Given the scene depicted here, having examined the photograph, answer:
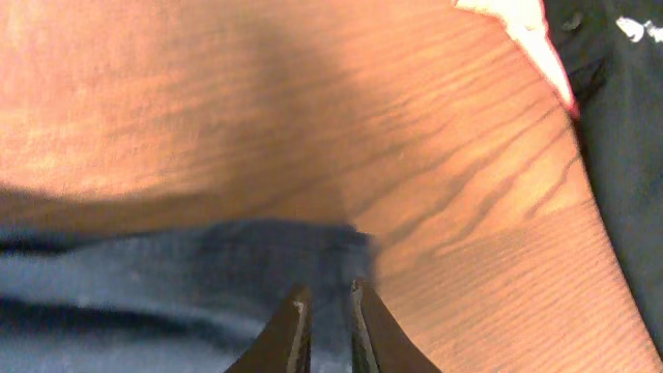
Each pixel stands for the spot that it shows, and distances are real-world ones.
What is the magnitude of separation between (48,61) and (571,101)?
312mm

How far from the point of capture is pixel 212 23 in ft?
0.61

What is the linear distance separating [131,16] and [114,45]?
0.062 ft

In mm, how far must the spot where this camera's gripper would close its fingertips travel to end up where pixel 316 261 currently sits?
80

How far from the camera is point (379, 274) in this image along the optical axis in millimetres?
182

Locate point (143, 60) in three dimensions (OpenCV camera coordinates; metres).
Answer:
(-0.096, -0.065, 0.173)

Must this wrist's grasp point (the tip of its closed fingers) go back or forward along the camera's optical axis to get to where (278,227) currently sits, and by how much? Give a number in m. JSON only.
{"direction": "forward", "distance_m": 0.079}

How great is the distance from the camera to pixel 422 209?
0.639 feet

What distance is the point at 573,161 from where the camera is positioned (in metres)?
0.23

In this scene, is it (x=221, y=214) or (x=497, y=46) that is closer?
(x=221, y=214)

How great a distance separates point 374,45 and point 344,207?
4.09 inches

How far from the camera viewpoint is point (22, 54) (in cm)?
16.0

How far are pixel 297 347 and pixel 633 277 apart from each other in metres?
0.25

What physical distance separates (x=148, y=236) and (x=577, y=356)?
252 millimetres

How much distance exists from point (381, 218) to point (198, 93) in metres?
0.12

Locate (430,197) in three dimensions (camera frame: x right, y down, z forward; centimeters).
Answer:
(6.0, 0.7, 19.7)

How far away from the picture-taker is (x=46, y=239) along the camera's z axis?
14.9 centimetres

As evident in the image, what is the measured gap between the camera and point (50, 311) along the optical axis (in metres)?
0.14

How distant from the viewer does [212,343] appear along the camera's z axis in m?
0.16

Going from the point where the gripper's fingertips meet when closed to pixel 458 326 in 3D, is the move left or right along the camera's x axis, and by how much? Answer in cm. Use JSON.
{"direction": "right", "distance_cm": 7.3}

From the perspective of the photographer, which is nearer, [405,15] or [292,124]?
[292,124]

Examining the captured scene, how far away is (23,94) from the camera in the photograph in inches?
6.19

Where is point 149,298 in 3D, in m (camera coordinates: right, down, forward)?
(-0.083, 0.053, 0.155)

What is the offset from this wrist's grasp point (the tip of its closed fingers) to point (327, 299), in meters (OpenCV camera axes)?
(0.000, 0.024, 0.077)

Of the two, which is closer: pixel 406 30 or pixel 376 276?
pixel 376 276
